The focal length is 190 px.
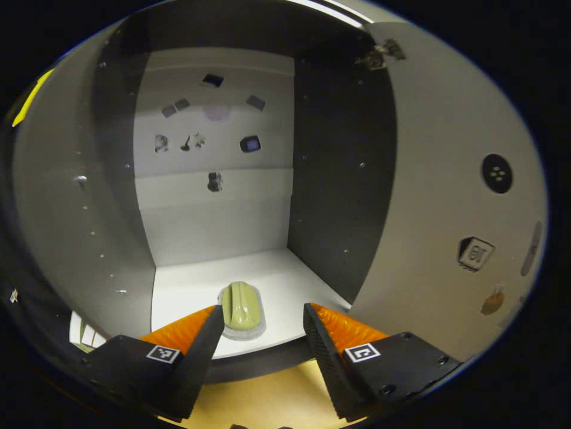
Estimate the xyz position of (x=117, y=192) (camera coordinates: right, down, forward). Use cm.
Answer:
(-26.4, -4.3, 21.3)

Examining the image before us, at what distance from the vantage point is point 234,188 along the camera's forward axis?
0.425 meters

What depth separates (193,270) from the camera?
397mm

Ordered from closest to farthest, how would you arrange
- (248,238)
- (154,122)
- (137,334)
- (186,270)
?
(137,334), (154,122), (186,270), (248,238)

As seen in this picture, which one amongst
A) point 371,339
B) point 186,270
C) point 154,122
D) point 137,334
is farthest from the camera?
point 186,270

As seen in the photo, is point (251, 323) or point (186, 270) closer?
point (251, 323)

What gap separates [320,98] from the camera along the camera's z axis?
0.335m

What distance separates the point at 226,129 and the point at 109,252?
14.51 inches

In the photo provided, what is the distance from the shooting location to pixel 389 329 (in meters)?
0.214

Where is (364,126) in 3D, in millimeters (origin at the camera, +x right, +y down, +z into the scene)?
(133, -159, 258)

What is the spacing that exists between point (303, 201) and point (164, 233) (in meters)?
0.342

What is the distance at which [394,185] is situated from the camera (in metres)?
0.225

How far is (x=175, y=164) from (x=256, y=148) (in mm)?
194

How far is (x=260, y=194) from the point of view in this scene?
1.515 ft

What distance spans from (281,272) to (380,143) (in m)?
0.366

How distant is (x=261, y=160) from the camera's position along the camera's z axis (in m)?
0.446

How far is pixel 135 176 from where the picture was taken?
30.5 cm

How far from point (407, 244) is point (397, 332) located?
0.519ft

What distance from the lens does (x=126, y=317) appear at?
147 mm

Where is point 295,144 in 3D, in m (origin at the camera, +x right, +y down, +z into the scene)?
(0.029, -0.201, 0.453)

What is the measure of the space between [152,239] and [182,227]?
0.276ft

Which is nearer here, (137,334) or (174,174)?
(137,334)

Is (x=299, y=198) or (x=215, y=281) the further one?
(x=299, y=198)
